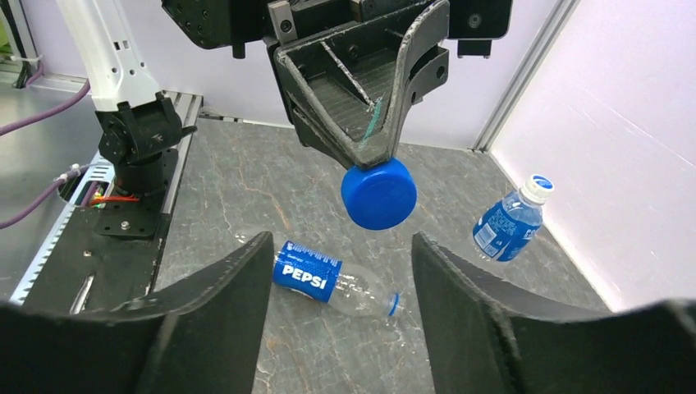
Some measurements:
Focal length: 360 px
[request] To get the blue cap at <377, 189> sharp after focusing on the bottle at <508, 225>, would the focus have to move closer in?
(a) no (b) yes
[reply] (b)
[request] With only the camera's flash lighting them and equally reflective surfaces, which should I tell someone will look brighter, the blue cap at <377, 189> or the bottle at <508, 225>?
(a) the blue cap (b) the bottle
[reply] (a)
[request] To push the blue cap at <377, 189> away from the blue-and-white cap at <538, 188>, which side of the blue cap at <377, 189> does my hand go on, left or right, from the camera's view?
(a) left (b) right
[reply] (b)
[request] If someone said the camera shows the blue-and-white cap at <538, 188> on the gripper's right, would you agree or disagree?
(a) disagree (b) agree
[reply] (b)
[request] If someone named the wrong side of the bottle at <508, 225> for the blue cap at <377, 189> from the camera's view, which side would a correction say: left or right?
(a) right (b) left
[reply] (b)
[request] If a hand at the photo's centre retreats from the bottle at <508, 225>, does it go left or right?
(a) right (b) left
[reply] (b)
